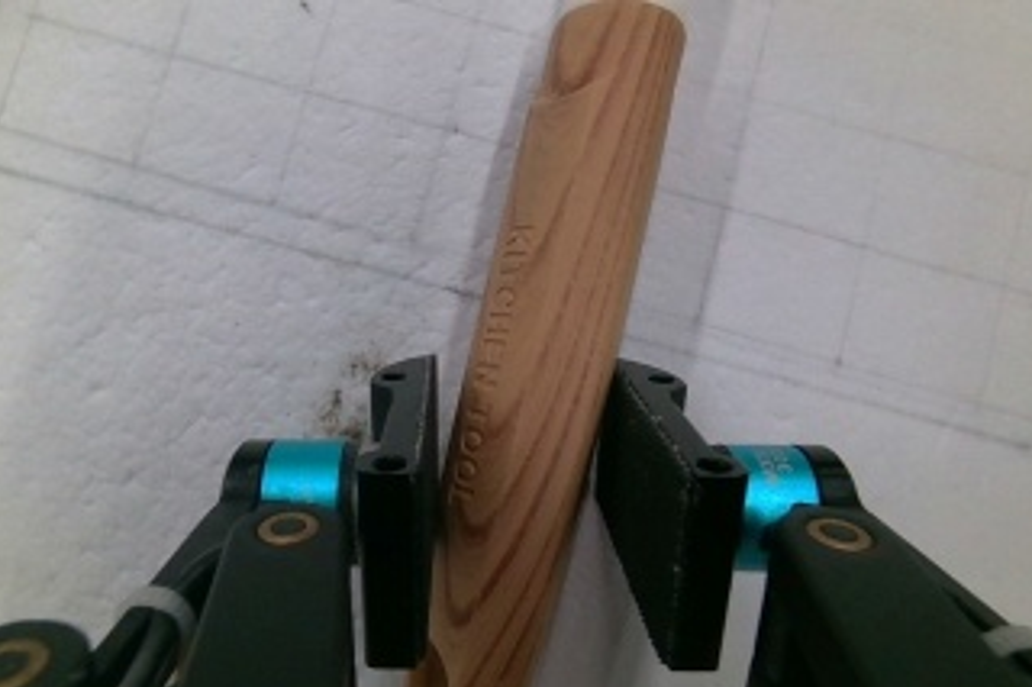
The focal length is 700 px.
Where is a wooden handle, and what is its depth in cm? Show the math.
Pixel: (562, 275)
Edge pixels: (465, 374), (600, 405)
Apparent size = √((600 - 465)² + (405 - 374)²) = 139 px
Real size ≈ 1.8 cm
Depth = focal length × real size / apparent size = 700 × 1.8 / 139 = 9.1 cm
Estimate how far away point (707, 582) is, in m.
0.07
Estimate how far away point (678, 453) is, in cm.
7.3
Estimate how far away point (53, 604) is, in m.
0.11
